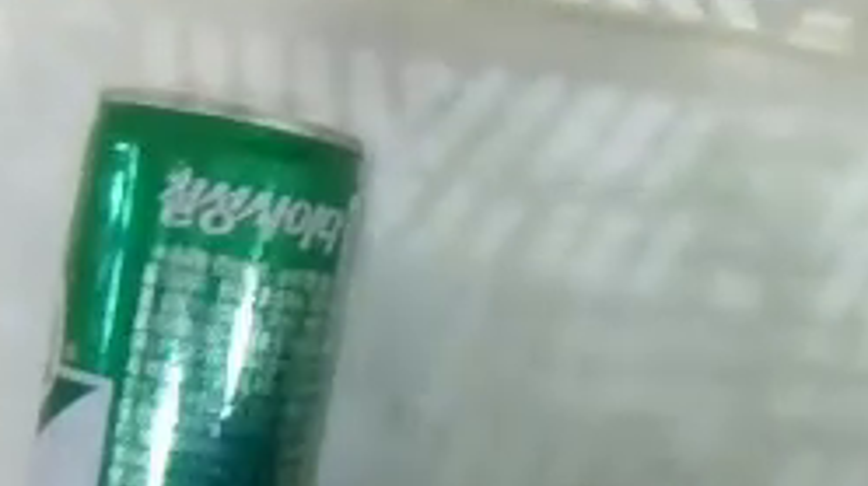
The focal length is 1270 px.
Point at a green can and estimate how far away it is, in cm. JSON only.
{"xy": [183, 410], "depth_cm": 20.9}
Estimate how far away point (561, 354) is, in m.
0.260
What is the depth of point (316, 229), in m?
0.217
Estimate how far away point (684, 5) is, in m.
0.234
